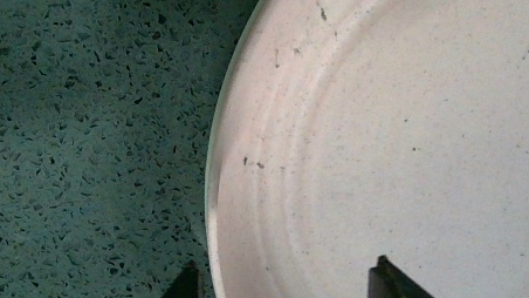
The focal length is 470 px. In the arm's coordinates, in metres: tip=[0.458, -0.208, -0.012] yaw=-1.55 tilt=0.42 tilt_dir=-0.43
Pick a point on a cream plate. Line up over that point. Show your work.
Cream plate: pixel (416, 108)
Going straight down, the gripper lands at: (234, 222)
Gap right in the picture ≈ 0.067 m
Gap up in the picture ≈ 0.038 m
Picture right, in the arm's axes = (cos(yaw), sin(yaw)) = (cos(-1.55), sin(-1.55)) = (0.021, -1.000)
Picture up, in the arm's axes = (-sin(yaw), cos(yaw)) = (1.000, 0.021)
Move = gap right × picture right + gap up × picture up = 0.067 × (0.021, -1.000) + 0.038 × (1.000, 0.021) = (0.039, -0.066) m
New position = tip + move = (0.458, -0.208) + (0.039, -0.066) = (0.497, -0.274) m
Distance to move = √(0.039² + (-0.066)²) = 0.077 m
Lined up before moving (within 0.02 m)? 0.077 ≥ 0.02, so no
